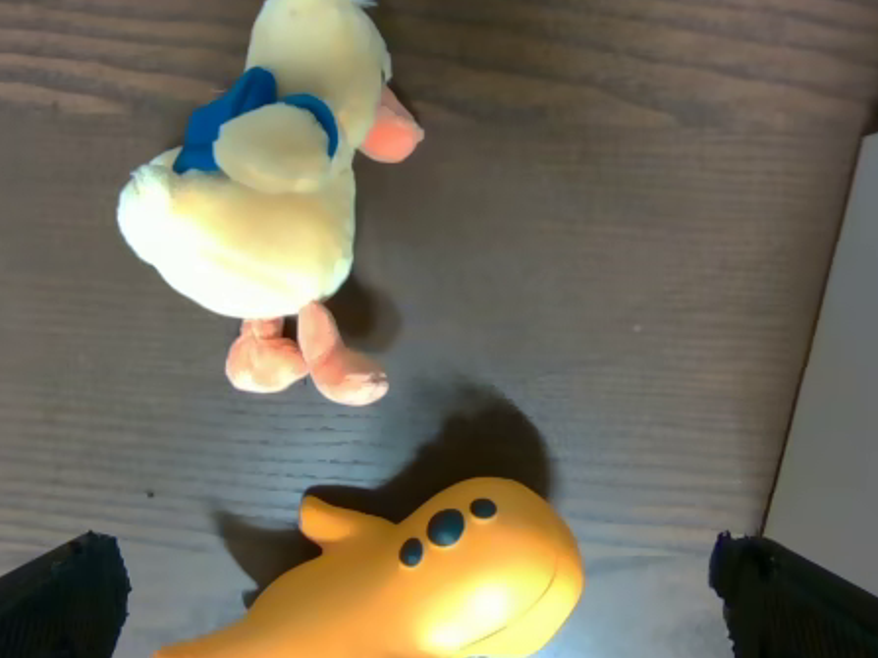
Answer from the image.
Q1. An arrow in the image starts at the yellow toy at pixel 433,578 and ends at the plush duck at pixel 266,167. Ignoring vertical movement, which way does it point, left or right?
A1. left

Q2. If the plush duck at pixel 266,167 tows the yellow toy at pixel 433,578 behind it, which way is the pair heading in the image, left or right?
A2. left

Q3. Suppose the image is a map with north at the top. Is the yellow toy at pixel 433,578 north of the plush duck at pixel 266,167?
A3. no

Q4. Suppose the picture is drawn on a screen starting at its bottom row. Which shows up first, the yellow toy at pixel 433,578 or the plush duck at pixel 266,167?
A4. the yellow toy

